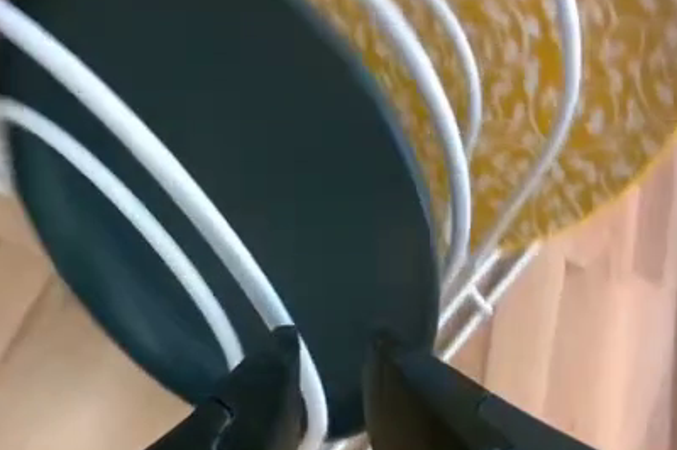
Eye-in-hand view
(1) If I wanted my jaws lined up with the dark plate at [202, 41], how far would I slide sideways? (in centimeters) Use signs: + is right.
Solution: -3.5
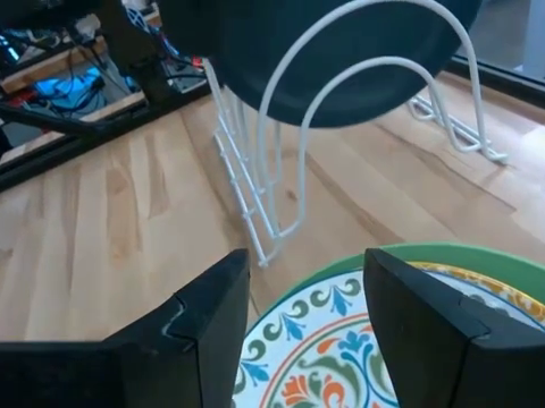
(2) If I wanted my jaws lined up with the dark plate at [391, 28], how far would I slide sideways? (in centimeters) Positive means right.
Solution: +6.5
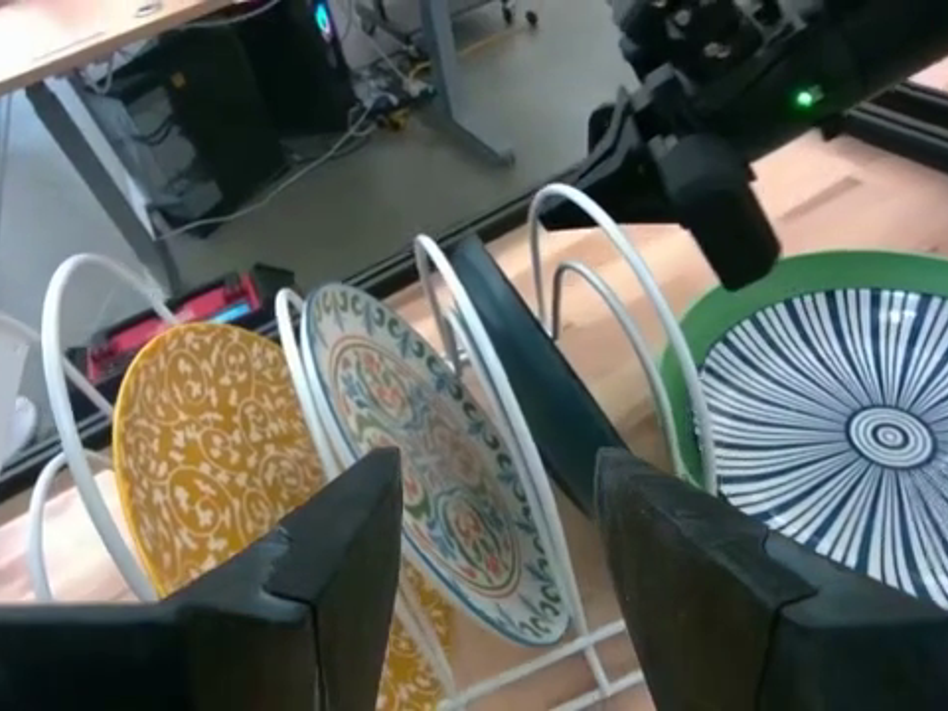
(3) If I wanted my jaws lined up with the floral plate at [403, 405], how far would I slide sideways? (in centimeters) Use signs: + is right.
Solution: -2.8
